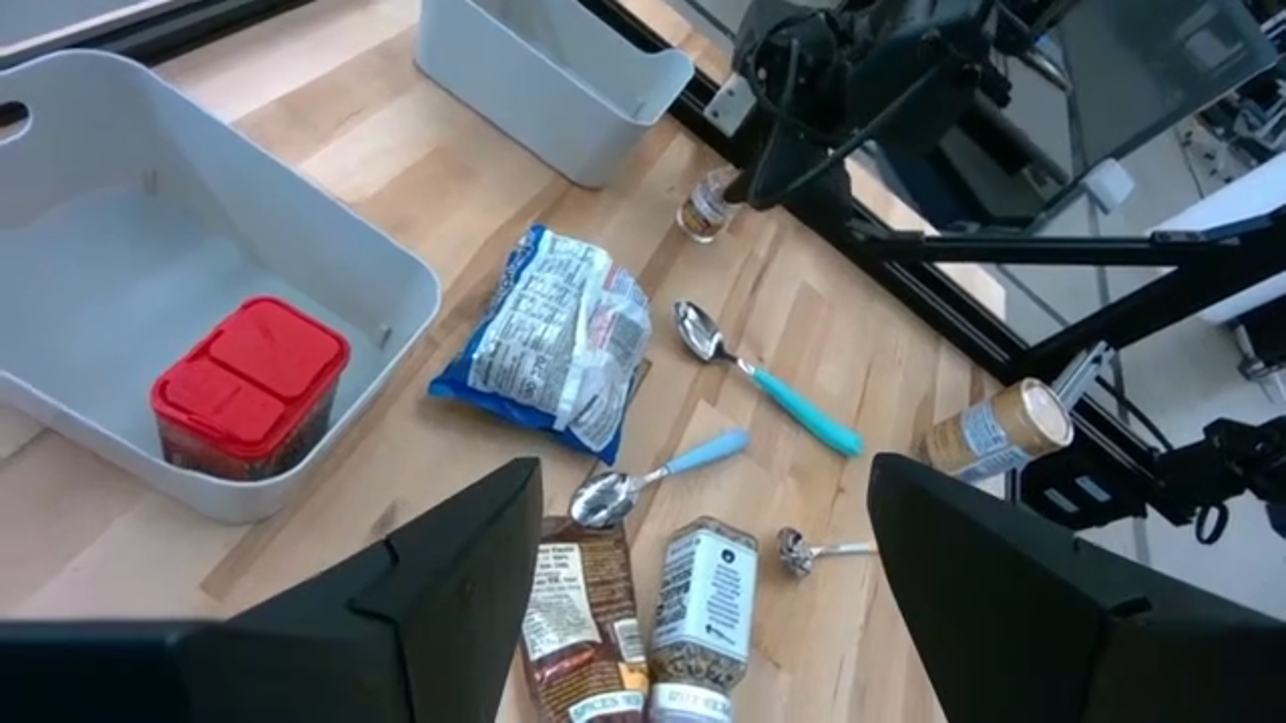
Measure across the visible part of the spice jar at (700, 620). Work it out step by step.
True span ≈ 5.1 cm
Edges: (657, 617), (749, 625)
Apparent span = √((749 − 657)² + (625 − 617)²) = 92 px
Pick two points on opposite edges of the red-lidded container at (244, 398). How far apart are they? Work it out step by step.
True span ≈ 7.8 cm
Edges: (179, 464), (330, 329)
Apparent span = √((330 − 179)² + (464 − 329)²) = 203 px
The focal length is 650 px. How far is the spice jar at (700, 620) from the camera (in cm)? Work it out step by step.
Depth = focal length × true span / apparent span = 650 × 5.1 / 92 = 36.0 cm
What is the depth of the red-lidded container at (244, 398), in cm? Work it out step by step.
Depth = focal length × true span / apparent span = 650 × 7.8 / 203 = 25.0 cm
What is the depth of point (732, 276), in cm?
57.1
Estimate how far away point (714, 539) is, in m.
0.380
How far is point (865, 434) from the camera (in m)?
0.558
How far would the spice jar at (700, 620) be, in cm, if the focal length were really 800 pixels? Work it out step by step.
Depth = focal length × true span / apparent span = 800 × 5.1 / 92 = 44.3 cm
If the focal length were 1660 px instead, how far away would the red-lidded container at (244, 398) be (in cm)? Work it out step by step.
Depth = focal length × true span / apparent span = 1660 × 7.8 / 203 = 63.8 cm
